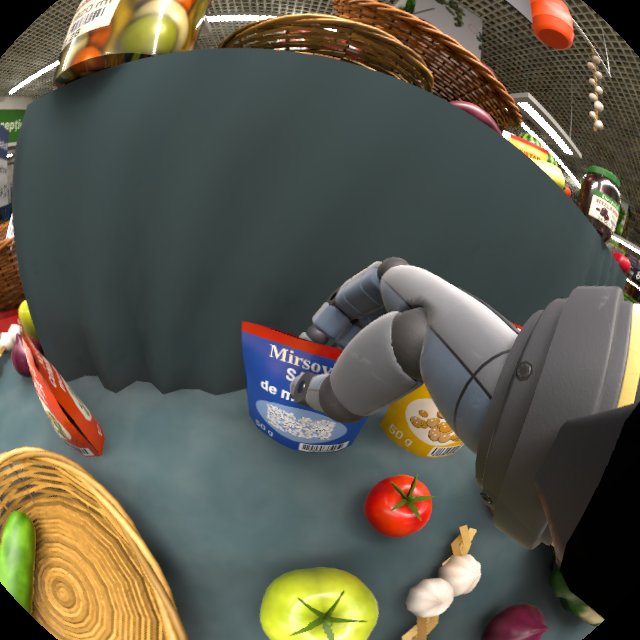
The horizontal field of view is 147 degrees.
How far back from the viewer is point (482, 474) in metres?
0.04

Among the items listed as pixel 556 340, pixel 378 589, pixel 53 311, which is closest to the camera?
pixel 556 340

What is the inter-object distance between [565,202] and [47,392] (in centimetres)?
51.4

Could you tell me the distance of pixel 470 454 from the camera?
18.9 cm

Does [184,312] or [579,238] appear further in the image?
[579,238]

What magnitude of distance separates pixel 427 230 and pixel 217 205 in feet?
0.49

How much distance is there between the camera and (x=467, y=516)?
134mm

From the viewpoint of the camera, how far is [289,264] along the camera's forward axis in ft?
0.54

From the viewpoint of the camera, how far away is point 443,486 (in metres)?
0.16

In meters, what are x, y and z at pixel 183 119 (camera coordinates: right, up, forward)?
(-0.083, 0.123, 0.101)

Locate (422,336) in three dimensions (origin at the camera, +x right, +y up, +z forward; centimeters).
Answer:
(2.9, -0.5, 6.6)

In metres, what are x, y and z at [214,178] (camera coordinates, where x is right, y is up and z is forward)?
(-0.062, 0.084, 0.122)

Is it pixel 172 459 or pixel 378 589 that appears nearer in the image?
pixel 378 589

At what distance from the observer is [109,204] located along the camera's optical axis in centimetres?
10.8

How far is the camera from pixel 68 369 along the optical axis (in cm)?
15.9

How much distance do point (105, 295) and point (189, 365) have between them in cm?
9.4

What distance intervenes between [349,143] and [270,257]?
92 mm

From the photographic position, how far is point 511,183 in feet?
0.51

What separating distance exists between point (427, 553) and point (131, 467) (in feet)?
0.75

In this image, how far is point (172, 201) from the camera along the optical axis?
124mm

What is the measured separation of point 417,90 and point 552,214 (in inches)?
8.44

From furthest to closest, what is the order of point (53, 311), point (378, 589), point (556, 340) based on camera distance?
point (53, 311) → point (378, 589) → point (556, 340)

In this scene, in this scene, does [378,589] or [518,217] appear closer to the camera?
[378,589]
